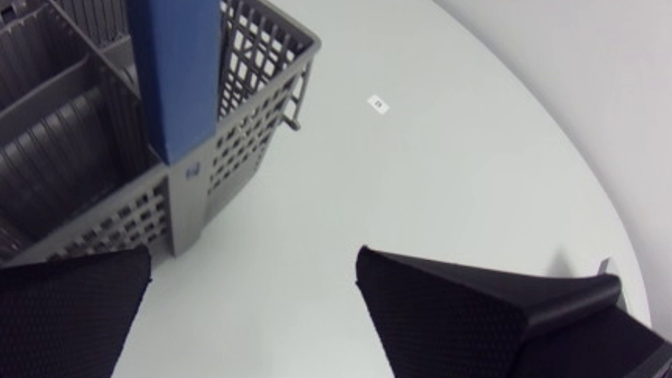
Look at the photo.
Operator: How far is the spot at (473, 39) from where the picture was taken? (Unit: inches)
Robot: 17 in, roughly.
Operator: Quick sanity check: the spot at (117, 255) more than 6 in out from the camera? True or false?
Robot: False
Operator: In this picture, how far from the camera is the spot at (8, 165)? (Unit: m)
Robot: About 0.10 m.
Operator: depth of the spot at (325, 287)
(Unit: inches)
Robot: Roughly 9 in from the viewpoint.
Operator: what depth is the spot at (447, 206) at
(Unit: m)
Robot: The spot at (447, 206) sits about 0.28 m away.
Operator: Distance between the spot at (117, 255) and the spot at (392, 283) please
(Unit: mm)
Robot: Around 70 mm, point to point.
